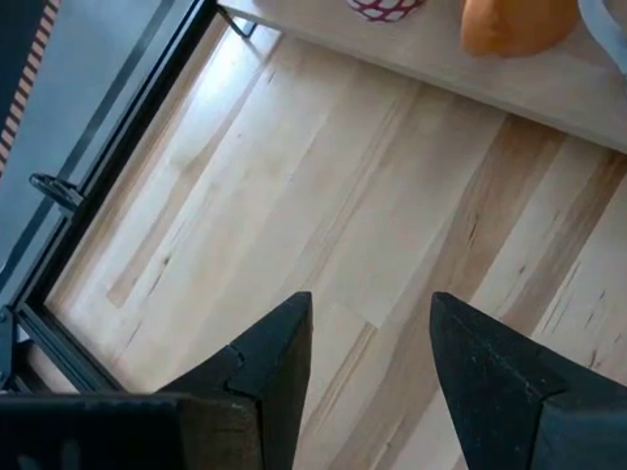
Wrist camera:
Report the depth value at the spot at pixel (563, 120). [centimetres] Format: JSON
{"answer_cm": 25.1}
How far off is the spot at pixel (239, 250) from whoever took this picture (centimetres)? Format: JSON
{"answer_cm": 37.5}
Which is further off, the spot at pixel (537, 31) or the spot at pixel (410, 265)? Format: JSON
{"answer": "spot at pixel (410, 265)"}
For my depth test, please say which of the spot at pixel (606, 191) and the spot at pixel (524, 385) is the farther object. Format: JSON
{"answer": "spot at pixel (606, 191)"}
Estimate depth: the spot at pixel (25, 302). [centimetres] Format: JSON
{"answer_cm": 44.3}
